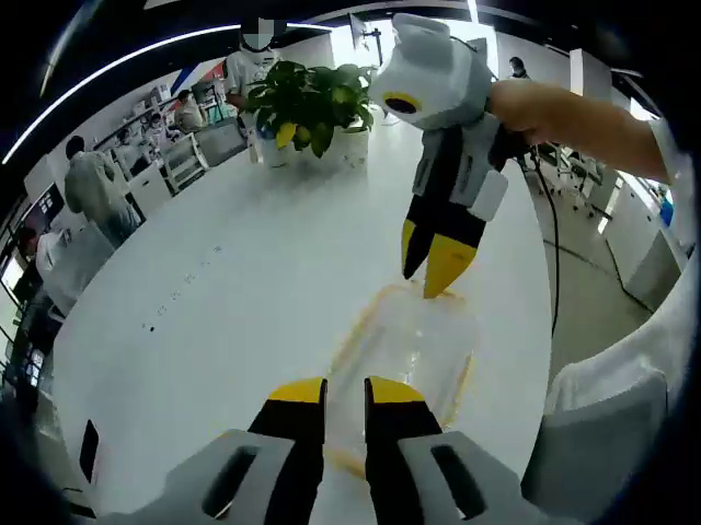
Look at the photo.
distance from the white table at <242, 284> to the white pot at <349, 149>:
0.440 m
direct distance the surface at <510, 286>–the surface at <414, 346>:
0.191 m
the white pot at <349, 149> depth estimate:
0.560 m
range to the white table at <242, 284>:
0.360 m
